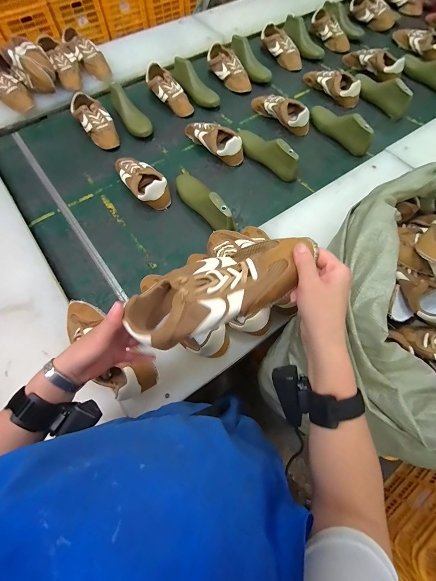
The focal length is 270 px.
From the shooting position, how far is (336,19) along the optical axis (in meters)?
1.19

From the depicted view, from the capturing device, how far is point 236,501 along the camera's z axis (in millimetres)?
203

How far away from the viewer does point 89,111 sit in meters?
0.91

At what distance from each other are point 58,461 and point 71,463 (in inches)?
0.42

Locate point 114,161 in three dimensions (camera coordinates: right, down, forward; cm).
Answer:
(-33.2, -41.5, 87.2)

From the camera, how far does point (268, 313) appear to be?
21.14 inches

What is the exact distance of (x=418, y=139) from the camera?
2.880ft

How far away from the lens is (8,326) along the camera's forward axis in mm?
576

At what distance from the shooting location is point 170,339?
310 millimetres

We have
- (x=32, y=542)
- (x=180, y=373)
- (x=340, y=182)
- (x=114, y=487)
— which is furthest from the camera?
(x=340, y=182)

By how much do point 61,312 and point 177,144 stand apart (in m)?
0.68

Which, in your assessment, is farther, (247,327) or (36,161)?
(36,161)

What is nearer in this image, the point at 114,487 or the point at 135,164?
the point at 114,487

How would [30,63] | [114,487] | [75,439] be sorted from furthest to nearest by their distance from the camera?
1. [30,63]
2. [75,439]
3. [114,487]

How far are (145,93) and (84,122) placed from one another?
12.03 inches

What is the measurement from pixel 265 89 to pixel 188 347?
1.10 metres

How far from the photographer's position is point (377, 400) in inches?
16.23

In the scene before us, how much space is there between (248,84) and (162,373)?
112.8 cm

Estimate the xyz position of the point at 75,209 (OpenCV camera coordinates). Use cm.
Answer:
(-42.8, -24.4, 81.3)

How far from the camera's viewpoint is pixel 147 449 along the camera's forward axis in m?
0.23

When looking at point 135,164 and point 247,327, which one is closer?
point 247,327

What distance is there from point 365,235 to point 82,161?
0.88 m

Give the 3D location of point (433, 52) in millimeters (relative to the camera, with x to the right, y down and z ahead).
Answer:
(919, -1014, 1145)
